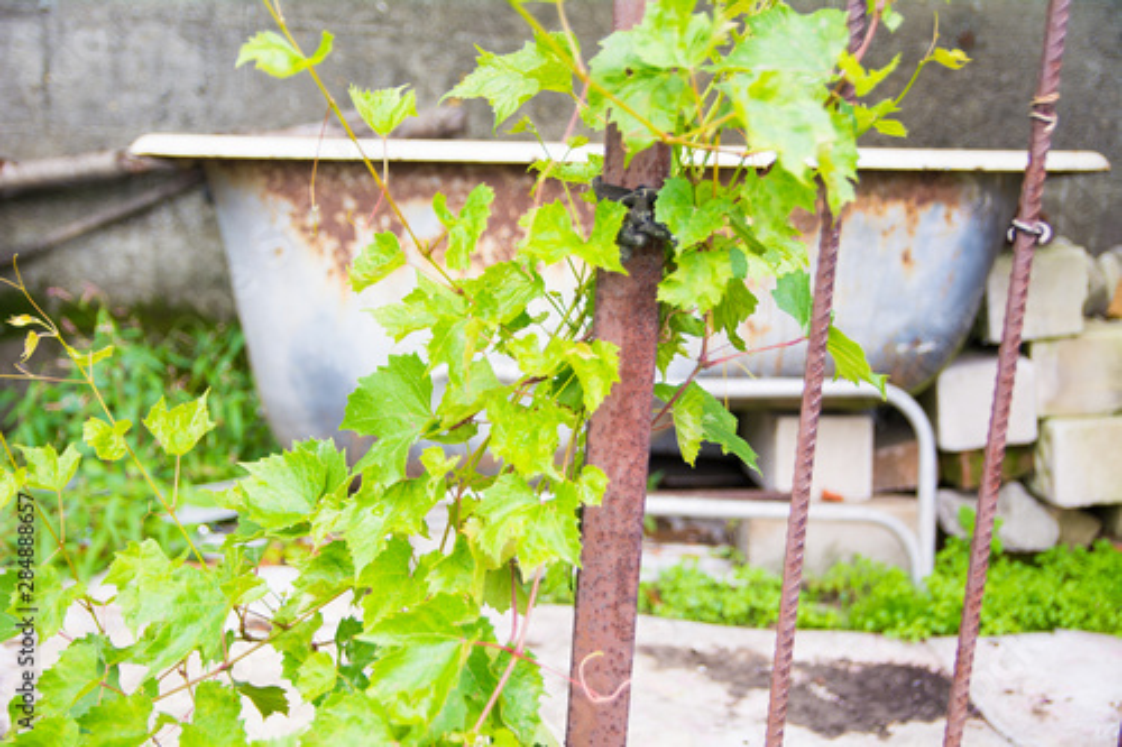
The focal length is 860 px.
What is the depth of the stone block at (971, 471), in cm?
220.9
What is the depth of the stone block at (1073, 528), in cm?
224.8
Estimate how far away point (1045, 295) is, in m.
2.090
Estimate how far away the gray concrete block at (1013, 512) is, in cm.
217.6
